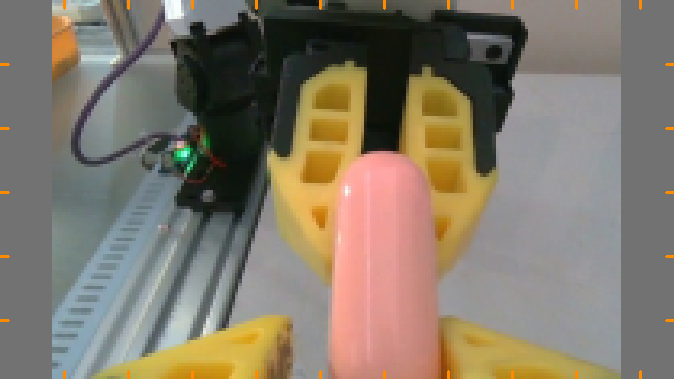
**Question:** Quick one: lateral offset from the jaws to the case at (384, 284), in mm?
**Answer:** Centering the tool tip on the case at (384, 284) calls for a sideways translation of 4 mm right.

